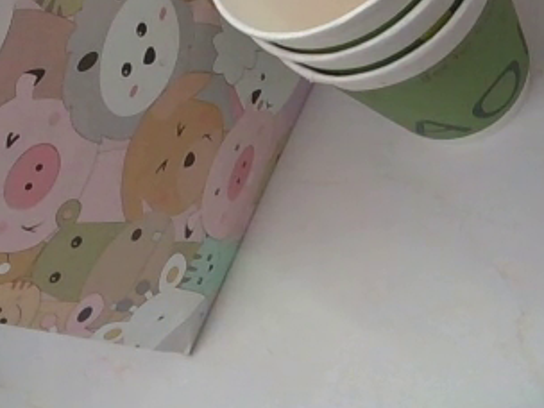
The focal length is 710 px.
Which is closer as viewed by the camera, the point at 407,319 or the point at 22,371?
the point at 407,319

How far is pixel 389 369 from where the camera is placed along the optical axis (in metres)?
0.326

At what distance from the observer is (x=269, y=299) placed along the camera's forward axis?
0.367m

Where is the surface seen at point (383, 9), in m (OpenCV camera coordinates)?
(0.033, -0.058, 0.210)

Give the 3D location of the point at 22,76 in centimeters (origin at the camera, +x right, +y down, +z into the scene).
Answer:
(-8.7, -4.4, 23.5)

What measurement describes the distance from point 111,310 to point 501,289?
6.63 inches

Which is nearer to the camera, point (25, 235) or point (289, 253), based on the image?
point (25, 235)

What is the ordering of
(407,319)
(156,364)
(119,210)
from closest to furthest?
(119,210) → (407,319) → (156,364)

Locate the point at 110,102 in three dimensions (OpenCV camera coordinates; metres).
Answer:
(-0.063, -0.040, 0.269)

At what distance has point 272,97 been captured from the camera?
1.154ft

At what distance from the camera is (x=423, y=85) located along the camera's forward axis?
25.8cm

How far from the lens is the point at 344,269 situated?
1.146 feet

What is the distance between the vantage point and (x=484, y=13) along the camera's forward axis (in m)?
0.244

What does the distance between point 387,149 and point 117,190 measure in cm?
13.8

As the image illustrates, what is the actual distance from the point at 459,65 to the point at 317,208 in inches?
5.09

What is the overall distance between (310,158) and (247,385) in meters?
0.121

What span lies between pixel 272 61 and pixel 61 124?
124mm

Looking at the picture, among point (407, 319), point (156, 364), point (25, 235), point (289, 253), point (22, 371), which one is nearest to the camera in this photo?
point (25, 235)

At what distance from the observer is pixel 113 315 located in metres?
0.317

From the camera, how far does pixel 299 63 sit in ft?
0.817

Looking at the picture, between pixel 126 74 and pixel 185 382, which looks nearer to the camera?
pixel 126 74

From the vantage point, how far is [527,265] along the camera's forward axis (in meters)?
0.307

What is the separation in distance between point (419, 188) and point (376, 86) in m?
0.098
